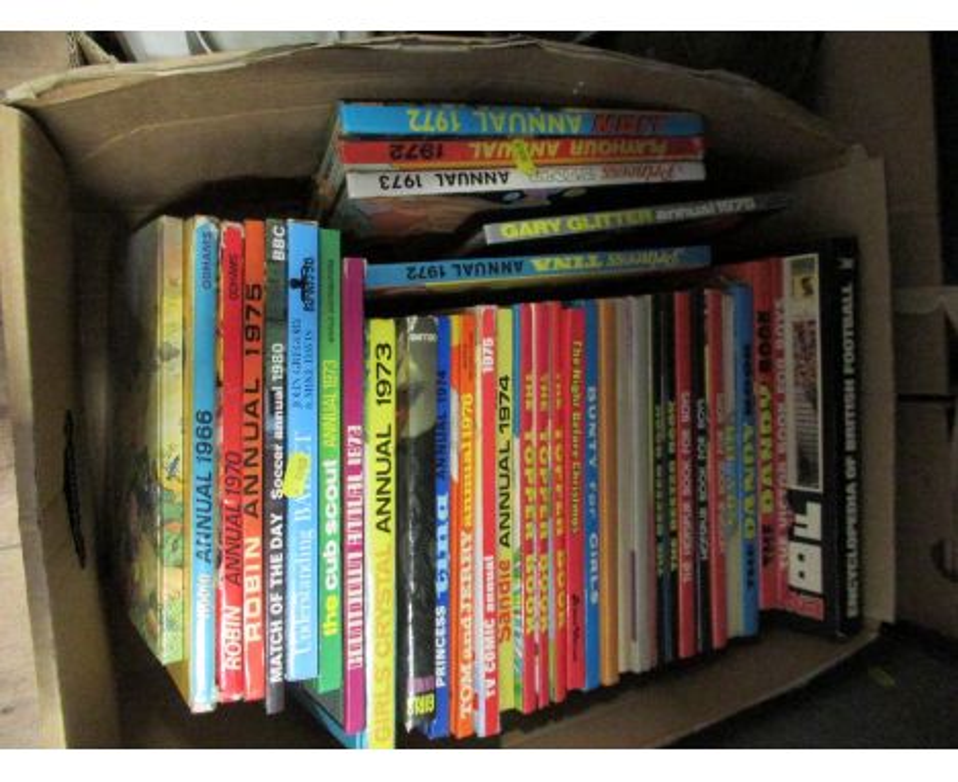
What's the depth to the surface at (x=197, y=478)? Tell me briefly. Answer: Maybe 0.558 m.
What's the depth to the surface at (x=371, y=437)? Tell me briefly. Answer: 0.577 m from the camera.
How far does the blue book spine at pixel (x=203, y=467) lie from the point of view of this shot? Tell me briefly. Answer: Approximately 0.559 m.
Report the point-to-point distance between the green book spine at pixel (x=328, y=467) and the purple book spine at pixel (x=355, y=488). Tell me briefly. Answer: Just about 0.020 m.
